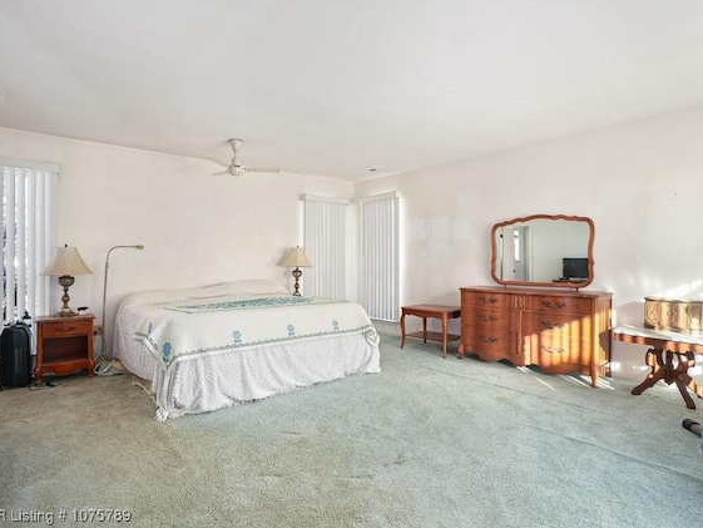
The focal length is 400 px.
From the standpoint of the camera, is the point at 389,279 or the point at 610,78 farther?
the point at 389,279

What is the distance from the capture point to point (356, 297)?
6.78m

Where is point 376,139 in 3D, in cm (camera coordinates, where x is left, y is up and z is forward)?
(-27, 136, 437)

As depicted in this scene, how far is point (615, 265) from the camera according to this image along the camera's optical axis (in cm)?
402

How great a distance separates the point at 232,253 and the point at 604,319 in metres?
4.33

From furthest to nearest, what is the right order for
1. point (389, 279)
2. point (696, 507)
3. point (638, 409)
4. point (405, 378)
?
point (389, 279) > point (405, 378) > point (638, 409) > point (696, 507)

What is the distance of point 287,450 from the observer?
2.34m

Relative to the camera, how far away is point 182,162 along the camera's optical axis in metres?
4.93

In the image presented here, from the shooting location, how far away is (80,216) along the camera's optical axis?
4.20 m

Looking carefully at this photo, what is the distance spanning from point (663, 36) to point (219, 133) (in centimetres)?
359

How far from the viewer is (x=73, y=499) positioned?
182 centimetres

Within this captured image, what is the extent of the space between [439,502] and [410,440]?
636mm

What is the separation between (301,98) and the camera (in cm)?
319

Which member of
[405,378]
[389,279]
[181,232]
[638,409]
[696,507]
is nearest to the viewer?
[696,507]

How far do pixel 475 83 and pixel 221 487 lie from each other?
308 cm

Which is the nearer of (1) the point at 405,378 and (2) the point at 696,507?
(2) the point at 696,507

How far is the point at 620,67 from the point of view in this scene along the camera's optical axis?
2792 millimetres

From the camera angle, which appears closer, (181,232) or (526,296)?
(526,296)

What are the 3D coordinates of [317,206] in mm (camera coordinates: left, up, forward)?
(543, 911, 6254)

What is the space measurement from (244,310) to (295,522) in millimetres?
1975

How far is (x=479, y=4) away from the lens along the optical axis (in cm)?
204

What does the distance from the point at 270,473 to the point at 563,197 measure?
400cm

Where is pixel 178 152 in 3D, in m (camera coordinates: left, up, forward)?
(2.10, 1.35, 4.73)
